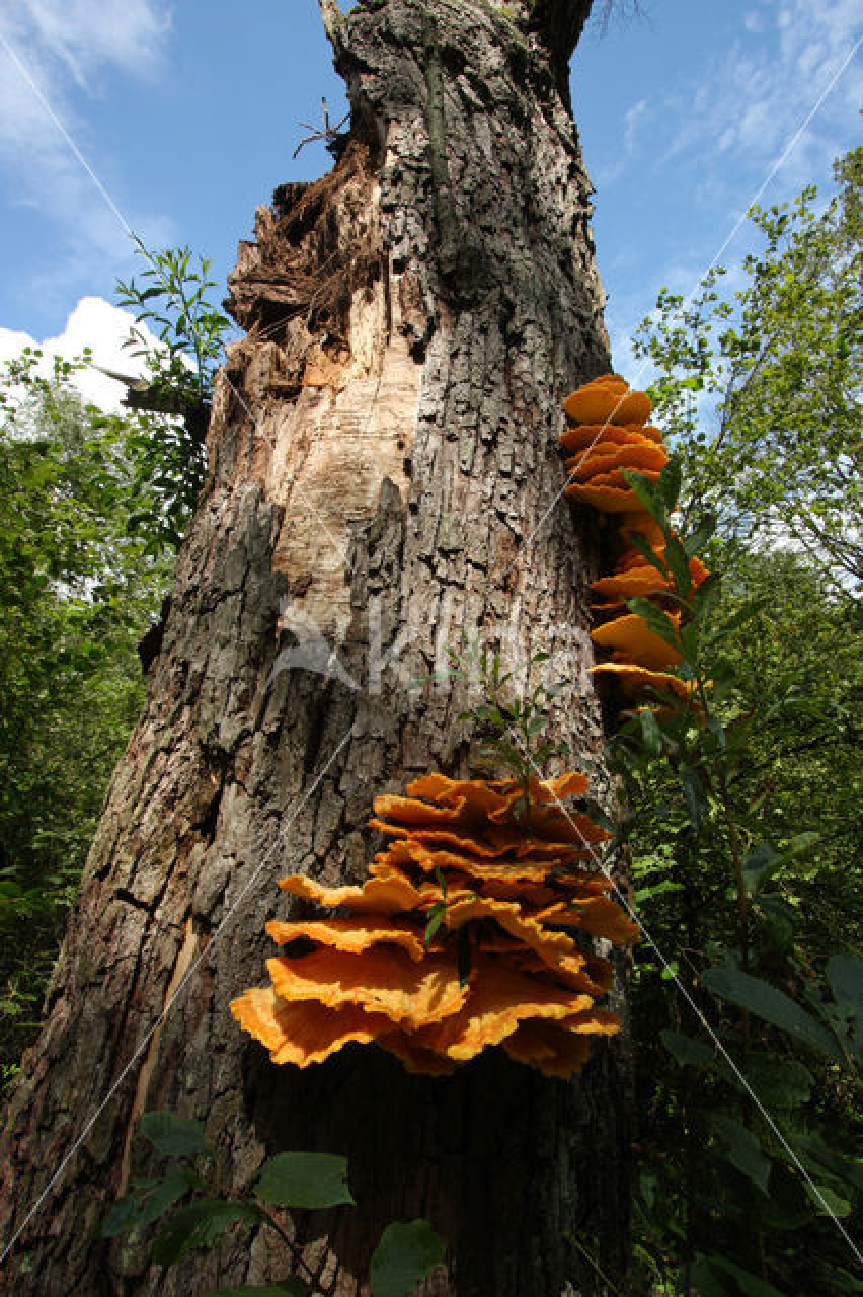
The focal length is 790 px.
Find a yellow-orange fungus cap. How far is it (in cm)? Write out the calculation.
Position in the image: (373, 983)
Opposite edges: (268, 969), (466, 994)
Size in pixels = √((466 - 268)² + (994 - 969)²) = 200 px
Physical size ≈ 17.3 cm
Distance from the camera = focal length · physical size / size in pixels = 790 · 17.3 / 200 = 68.3 cm
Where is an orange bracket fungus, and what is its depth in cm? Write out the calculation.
Position in the image: (450, 939)
Opposite edges: (240, 1024), (604, 874)
Size in pixels = √((604 - 240)² + (1024 - 874)²) = 394 px
Physical size ≈ 35.4 cm
Distance from the camera = focal length · physical size / size in pixels = 790 · 35.4 / 394 = 71.0 cm
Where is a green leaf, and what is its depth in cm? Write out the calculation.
Position in the image: (770, 1008)
Opposite edges: (708, 969), (841, 1052)
Size in pixels = √((841 - 708)² + (1052 - 969)²) = 157 px
Physical size ≈ 11.6 cm
Distance from the camera = focal length · physical size / size in pixels = 790 · 11.6 / 157 = 58.4 cm
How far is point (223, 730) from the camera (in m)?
0.91
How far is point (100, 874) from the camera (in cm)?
87.4
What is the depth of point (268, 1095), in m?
0.71
